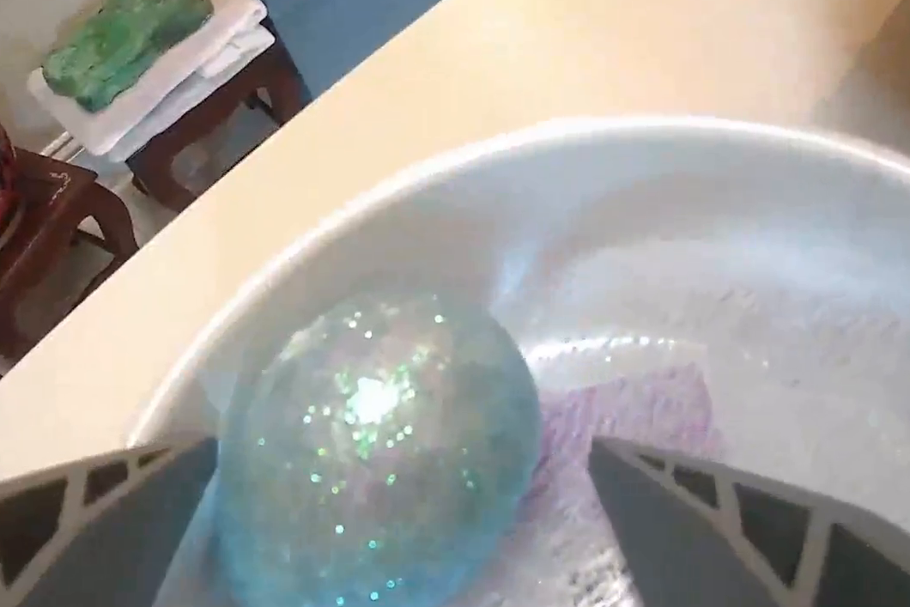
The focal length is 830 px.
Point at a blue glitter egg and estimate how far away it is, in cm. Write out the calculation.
Location: (379, 448)
Edges: (217, 471), (532, 471)
Size in pixels = 532 - 217 = 315 px
Actual size: about 4.3 cm
Distance from the camera = focal length * actual size / size in pixels = 830 * 4.3 / 315 = 11.3 cm
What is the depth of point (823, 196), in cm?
11.2
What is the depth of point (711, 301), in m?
0.129
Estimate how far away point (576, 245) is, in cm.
13.3
